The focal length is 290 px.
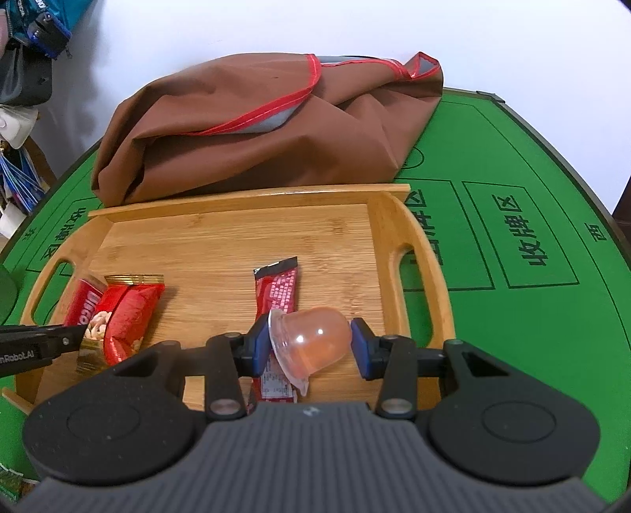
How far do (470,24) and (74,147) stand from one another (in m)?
1.273

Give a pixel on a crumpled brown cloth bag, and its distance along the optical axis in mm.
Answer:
(256, 150), 246 mm

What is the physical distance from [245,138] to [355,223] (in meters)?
0.126

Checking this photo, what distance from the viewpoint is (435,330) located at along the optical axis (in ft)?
0.504

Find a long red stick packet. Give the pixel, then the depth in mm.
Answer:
(276, 292), 196 mm

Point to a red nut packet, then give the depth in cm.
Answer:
(126, 316), 17.5 cm

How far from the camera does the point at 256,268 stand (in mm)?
235

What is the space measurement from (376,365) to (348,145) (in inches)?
7.79

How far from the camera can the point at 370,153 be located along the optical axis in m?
0.248

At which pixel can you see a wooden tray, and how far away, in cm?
[245,197], 27.6 cm

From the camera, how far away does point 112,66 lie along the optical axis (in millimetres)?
565

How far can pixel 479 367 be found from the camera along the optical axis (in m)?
0.074

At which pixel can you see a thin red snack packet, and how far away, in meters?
(83, 304), 0.175 meters

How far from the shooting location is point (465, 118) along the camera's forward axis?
0.452 metres

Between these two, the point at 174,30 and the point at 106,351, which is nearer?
the point at 106,351

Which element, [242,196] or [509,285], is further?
[242,196]

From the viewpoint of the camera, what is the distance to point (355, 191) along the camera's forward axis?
0.268 metres

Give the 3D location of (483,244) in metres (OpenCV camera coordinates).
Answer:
(0.164, -0.006, 0.246)

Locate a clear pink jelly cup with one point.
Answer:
(312, 339)

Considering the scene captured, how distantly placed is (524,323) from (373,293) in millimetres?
132

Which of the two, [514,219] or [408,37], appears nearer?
[514,219]

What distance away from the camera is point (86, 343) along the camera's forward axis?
15.6 centimetres

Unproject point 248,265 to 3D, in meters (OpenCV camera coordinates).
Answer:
(-0.052, 0.012, 0.238)
